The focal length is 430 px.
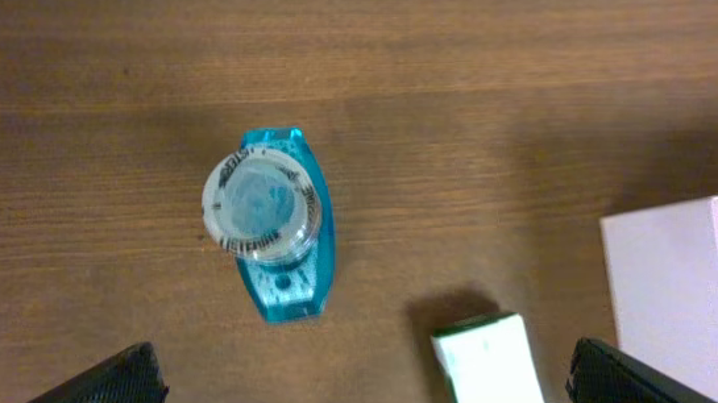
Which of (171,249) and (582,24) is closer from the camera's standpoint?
(171,249)

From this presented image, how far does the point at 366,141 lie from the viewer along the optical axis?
12.07 inches

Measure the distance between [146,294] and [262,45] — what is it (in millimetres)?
191

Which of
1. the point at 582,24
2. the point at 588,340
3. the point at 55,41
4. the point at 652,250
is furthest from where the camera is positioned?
the point at 582,24

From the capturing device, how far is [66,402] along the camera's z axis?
0.067 meters

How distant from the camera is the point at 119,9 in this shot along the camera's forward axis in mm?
316

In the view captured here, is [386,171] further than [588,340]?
Yes

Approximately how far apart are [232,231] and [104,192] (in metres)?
0.222

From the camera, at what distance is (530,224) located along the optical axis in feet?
0.986

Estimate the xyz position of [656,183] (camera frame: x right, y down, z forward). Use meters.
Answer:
(0.222, -0.013, 0.311)

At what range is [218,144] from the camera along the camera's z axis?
0.990 feet

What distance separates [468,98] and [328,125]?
0.104m

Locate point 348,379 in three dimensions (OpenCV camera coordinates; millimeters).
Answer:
(-7, 117, 277)

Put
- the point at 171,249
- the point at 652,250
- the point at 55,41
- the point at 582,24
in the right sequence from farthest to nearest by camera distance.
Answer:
the point at 582,24, the point at 55,41, the point at 171,249, the point at 652,250

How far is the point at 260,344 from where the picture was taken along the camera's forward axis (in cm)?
27.8

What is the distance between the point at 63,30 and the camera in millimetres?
311

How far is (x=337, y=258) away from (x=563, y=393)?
17.9 centimetres

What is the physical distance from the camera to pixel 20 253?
11.09 inches

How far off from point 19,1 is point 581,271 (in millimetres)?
444

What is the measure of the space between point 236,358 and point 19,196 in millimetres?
181

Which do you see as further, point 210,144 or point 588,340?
point 210,144

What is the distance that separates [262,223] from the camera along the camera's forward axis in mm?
117

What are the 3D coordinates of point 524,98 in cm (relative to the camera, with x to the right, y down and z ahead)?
(12.4, -7.7, 31.7)
